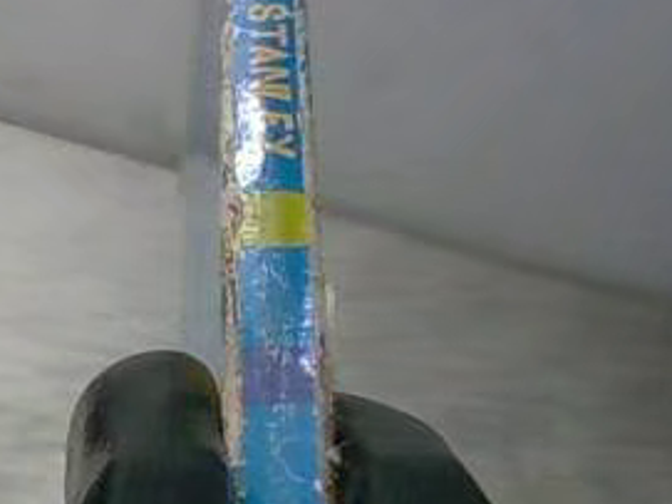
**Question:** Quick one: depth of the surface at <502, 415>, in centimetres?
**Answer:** 102.0

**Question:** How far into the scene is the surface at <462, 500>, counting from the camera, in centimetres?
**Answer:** 7.3

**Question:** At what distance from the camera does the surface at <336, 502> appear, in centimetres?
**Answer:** 7.6

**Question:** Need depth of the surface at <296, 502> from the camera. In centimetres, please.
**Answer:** 7.3

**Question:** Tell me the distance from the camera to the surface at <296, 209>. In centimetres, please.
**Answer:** 9.2

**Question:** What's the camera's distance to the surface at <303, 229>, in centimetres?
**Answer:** 9.0

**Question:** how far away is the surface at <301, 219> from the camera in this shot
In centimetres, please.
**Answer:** 9.1

